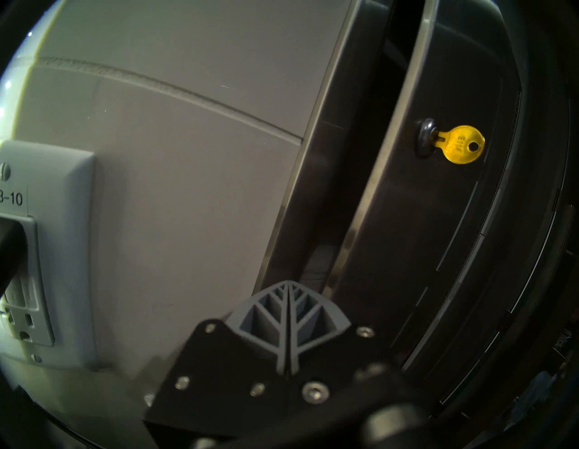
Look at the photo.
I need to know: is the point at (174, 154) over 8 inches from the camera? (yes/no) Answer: no
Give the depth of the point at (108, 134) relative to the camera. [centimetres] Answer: The point at (108, 134) has a depth from the camera of 7 centimetres.
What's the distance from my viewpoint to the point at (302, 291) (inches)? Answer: The distance between the lens and the point at (302, 291) is 4 inches.
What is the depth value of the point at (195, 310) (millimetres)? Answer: The z-distance from the camera to the point at (195, 310) is 117 millimetres.
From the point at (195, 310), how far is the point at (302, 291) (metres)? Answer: distance from the point at (195, 310) to the point at (302, 291) is roughly 0.06 metres
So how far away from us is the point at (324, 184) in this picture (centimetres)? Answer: From where the picture was taken, the point at (324, 184) is about 12 centimetres away.
